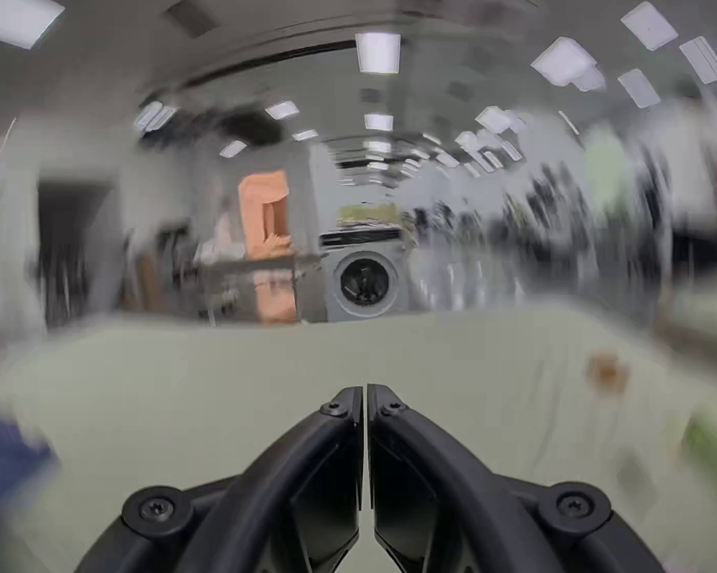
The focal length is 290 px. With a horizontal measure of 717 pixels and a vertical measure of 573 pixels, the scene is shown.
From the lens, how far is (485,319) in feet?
2.886

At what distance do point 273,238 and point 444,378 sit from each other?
703.8 cm

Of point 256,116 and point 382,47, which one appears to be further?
point 256,116

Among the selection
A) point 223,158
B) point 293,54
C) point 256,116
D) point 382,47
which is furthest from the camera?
point 223,158

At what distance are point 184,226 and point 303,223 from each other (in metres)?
2.788

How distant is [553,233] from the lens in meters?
4.160

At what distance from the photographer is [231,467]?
363 mm

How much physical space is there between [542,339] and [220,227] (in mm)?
7129

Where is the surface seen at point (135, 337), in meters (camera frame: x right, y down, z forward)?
(-0.831, 0.207, 0.888)

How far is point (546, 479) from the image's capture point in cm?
28.6

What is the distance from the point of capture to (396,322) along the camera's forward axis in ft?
3.111

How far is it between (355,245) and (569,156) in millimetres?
6562

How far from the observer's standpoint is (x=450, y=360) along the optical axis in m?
0.665

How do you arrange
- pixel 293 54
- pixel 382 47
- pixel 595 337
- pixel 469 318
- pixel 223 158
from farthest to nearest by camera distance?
pixel 223 158
pixel 293 54
pixel 382 47
pixel 469 318
pixel 595 337

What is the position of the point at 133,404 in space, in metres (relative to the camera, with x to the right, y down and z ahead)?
(-0.485, 0.267, 0.484)

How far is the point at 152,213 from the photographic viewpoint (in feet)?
16.518

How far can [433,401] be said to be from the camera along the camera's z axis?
513 millimetres

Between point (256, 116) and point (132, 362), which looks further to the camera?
point (256, 116)

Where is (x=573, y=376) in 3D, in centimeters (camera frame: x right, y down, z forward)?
(44.9, 20.1, 49.2)

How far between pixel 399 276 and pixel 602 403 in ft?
5.546

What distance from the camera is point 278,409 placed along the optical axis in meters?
0.520

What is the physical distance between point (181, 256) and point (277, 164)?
316.6cm

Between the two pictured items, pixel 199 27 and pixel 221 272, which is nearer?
pixel 221 272
